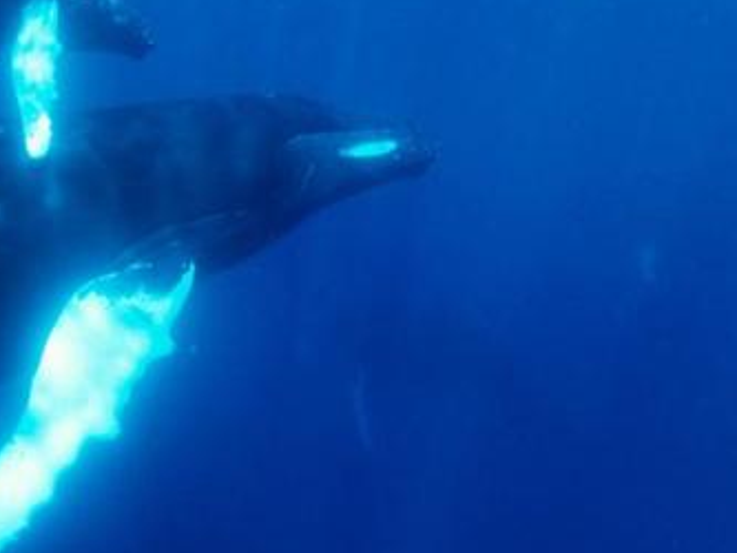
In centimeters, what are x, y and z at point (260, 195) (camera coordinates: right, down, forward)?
(-93, -71, 1022)

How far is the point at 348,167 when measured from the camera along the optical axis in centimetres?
1071

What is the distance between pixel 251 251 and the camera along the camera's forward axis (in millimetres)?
10511

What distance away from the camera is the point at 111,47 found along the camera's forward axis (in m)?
12.2

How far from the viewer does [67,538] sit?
2474cm

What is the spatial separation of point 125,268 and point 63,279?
452 mm

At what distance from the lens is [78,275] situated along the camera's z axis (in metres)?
8.97

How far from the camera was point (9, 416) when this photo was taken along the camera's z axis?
24886 millimetres

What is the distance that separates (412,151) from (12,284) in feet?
13.0

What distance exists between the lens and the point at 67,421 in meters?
8.53

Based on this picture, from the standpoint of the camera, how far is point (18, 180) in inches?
339

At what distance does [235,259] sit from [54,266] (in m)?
1.97

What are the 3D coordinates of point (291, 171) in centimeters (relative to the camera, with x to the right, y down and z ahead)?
(-67, -94, 1033)

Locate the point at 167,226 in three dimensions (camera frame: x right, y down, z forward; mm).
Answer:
(-1587, -405, 9483)

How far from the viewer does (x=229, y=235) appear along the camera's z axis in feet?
32.6
